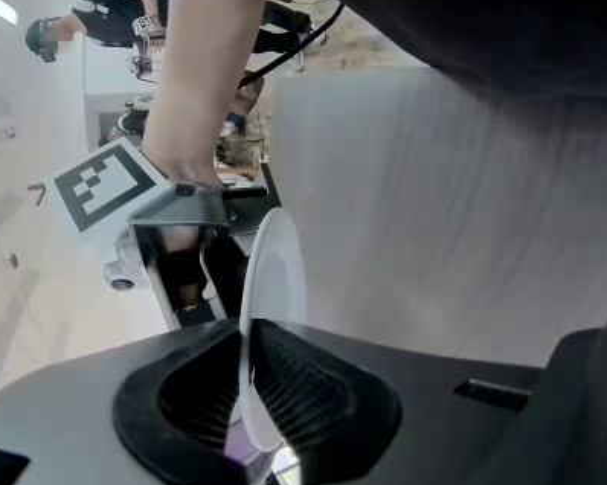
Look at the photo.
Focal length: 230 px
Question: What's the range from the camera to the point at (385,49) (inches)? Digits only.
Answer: 40.3

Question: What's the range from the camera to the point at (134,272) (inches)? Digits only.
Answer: 5.3

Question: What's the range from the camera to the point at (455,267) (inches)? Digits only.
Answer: 12.3

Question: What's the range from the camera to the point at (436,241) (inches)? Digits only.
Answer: 13.0

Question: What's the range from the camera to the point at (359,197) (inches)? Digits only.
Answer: 17.0

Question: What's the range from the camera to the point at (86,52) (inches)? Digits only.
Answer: 69.2

